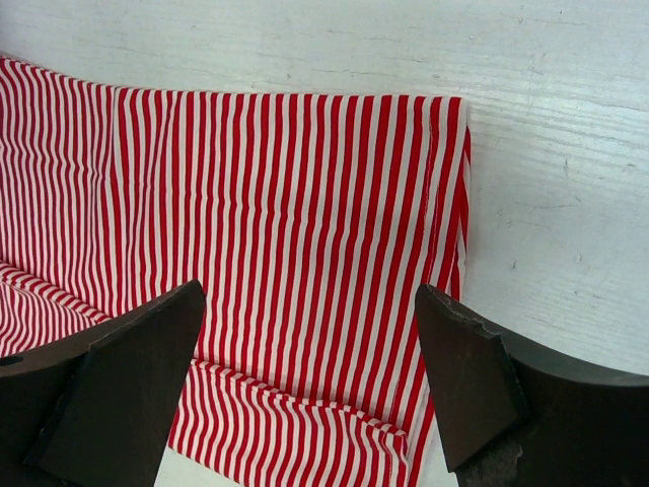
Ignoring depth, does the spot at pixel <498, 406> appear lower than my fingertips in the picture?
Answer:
yes
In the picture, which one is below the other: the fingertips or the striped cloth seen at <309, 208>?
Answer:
the fingertips
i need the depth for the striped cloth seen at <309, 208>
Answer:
245 millimetres
